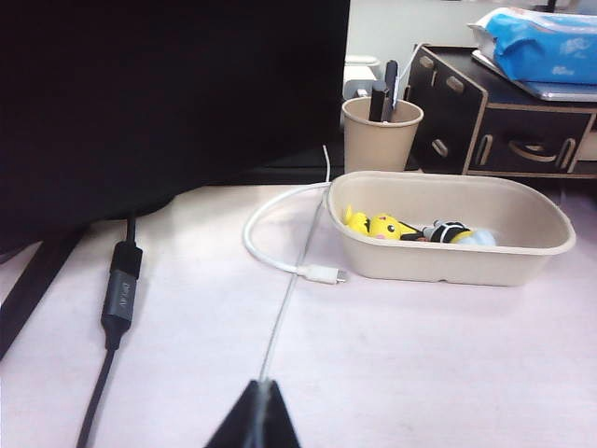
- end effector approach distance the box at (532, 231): 24.4 cm.
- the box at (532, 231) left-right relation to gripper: Right.
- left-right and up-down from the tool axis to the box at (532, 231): 19.4 cm to the right, 9.6 cm down.
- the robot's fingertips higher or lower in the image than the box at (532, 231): Lower.
